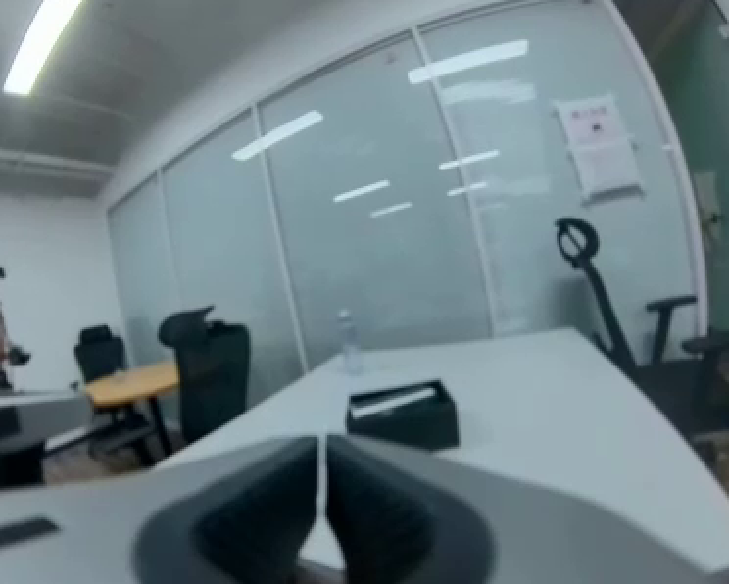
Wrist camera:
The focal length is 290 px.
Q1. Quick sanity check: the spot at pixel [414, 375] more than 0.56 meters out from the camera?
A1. Yes.

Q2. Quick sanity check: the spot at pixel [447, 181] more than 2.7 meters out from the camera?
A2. No.

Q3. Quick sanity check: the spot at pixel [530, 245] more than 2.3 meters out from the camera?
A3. No.

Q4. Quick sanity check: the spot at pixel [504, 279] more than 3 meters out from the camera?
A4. No.

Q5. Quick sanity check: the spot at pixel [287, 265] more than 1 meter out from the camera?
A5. Yes.

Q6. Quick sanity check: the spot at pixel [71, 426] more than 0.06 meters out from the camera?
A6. Yes.

